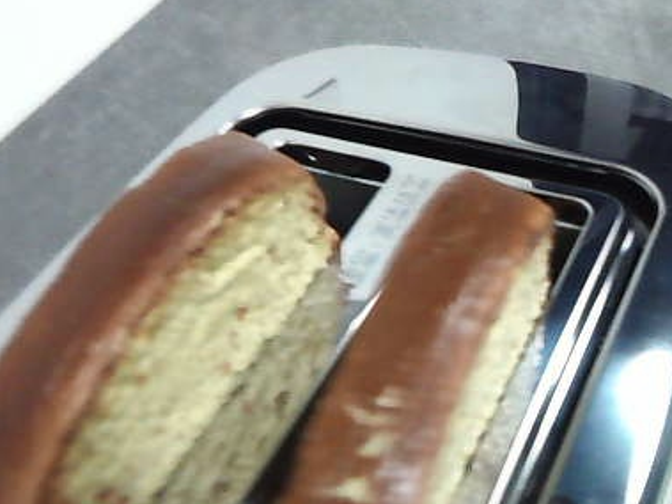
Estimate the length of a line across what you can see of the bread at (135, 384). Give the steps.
Actual size ≈ 4.4 cm
Opposite edges: (32, 312), (215, 440)
Size in pixels = sqrt((215 - 32)^2 + (440 - 312)^2) = 223 px
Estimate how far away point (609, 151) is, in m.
0.206
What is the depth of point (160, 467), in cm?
15.5
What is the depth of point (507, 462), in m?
0.153
